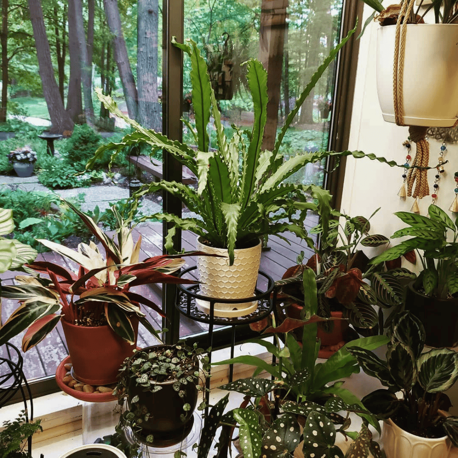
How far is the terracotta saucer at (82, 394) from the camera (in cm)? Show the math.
Opposite edges: (64, 358), (113, 400)
Actual span ≈ 17.6 cm
Apparent span = √((113 - 64)² + (400 - 358)²) = 65 px
Focal length ≈ 480 px
Depth = focal length · actual span / apparent span = 480 · 17.6 / 65 = 130.0 cm
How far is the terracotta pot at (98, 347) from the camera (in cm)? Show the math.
Opposite edges: (67, 346), (136, 346)
Actual span ≈ 18.6 cm
Apparent span = 136 - 67 = 69 px
Depth = focal length · actual span / apparent span = 480 · 18.6 / 69 = 129.4 cm
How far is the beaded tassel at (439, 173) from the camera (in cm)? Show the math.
Opposite edges: (445, 143), (434, 203)
Actual span ≈ 22.4 cm
Apparent span = √((445 - 434)² + (203 - 143)²) = 61 px
Depth = focal length · actual span / apparent span = 480 · 22.4 / 61 = 176.3 cm
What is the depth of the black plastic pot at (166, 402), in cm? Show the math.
Opposite edges: (161, 344), (161, 447)
Actual span ≈ 27.4 cm
Apparent span = 447 - 344 = 103 px
Depth = focal length · actual span / apparent span = 480 · 27.4 / 103 = 127.7 cm
